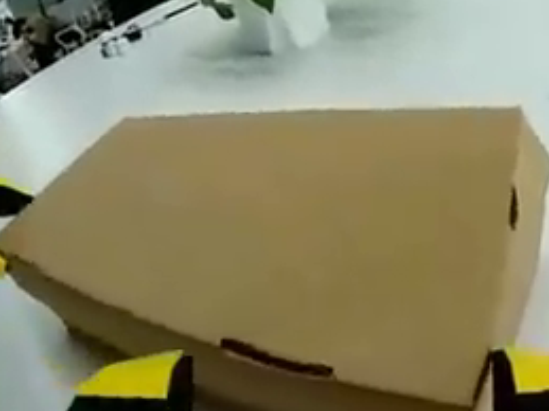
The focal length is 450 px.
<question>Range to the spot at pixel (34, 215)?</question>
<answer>Estimated at 259 millimetres.</answer>
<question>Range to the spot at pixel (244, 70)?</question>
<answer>Estimated at 624 millimetres.</answer>
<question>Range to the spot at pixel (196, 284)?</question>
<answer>Estimated at 164 millimetres.</answer>
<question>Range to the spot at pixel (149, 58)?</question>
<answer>Estimated at 902 millimetres.</answer>
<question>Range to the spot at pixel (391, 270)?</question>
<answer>Estimated at 139 millimetres.</answer>
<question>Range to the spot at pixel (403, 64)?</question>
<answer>Estimated at 477 millimetres.</answer>
